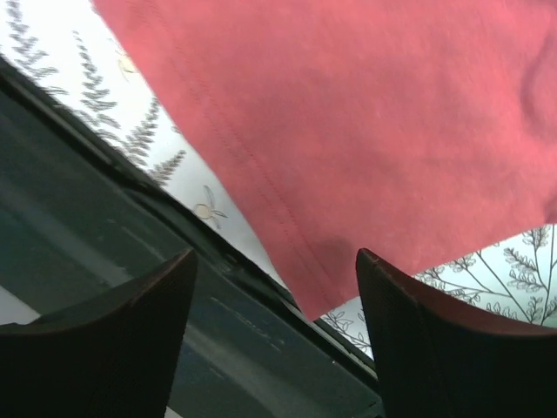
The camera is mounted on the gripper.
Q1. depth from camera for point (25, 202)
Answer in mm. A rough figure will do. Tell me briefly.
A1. Maybe 188 millimetres.

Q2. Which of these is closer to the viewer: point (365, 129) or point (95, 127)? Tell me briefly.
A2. That's point (365, 129).

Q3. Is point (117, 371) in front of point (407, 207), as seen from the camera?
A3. Yes

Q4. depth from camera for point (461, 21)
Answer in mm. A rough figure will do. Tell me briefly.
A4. Roughly 119 millimetres from the viewpoint.

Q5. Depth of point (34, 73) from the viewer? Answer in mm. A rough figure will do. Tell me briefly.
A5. Looks like 157 millimetres.

